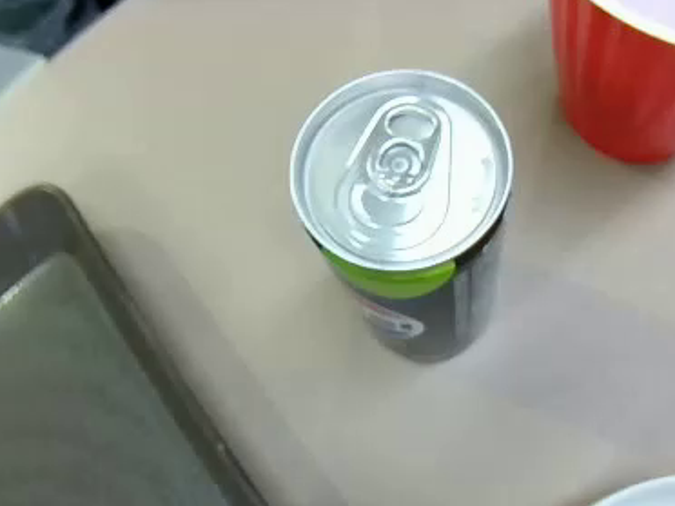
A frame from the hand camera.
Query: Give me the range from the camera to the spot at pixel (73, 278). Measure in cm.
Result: 26.1 cm.
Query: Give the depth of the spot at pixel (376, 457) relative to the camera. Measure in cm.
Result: 23.3 cm.
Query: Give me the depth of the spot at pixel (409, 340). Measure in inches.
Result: 8.2 in.
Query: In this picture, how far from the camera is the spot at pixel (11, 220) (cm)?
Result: 25.7 cm.
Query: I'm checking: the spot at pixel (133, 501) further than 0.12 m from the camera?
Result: Yep.
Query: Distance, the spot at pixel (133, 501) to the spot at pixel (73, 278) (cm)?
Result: 9.6 cm.
